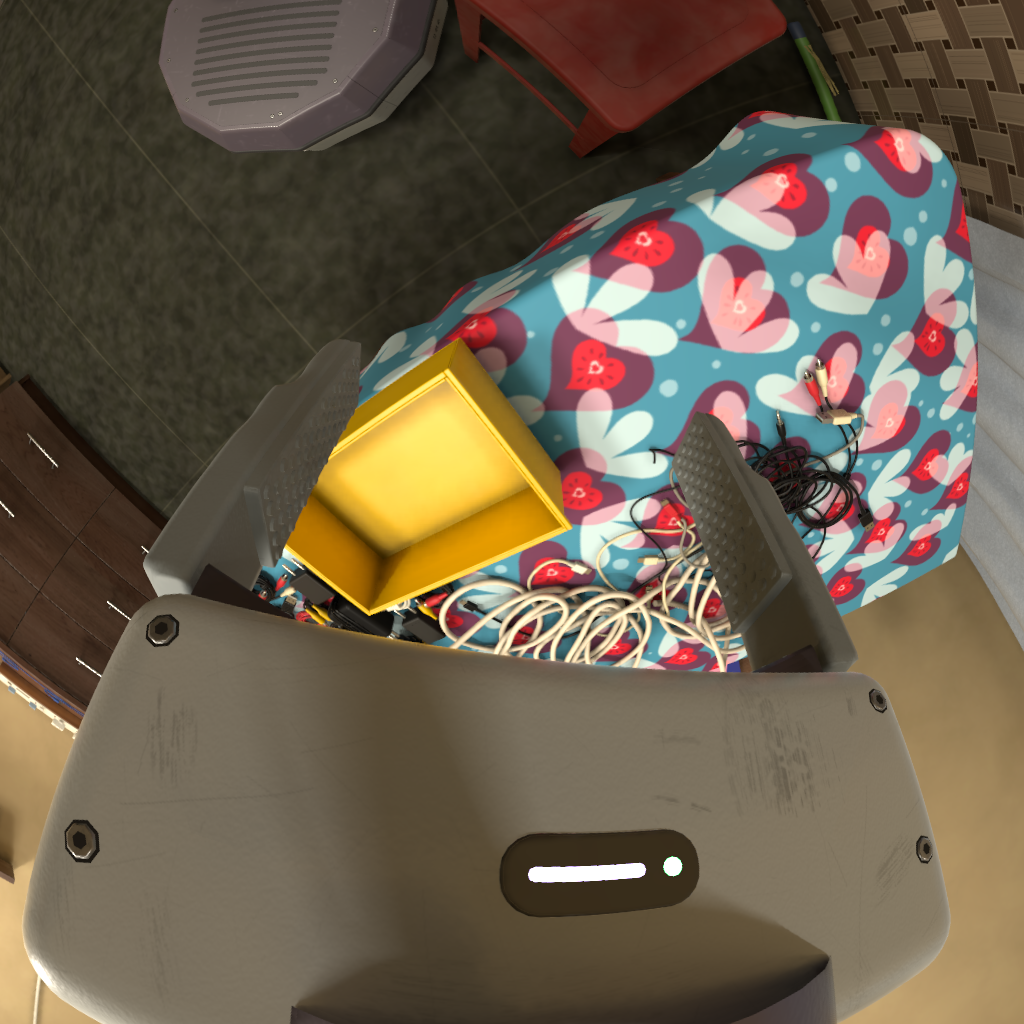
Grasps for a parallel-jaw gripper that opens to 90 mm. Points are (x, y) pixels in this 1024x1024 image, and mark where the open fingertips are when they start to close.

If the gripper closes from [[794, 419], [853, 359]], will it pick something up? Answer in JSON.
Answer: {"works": false, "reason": "slips"}

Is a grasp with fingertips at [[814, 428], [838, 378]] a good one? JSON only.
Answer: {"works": true}

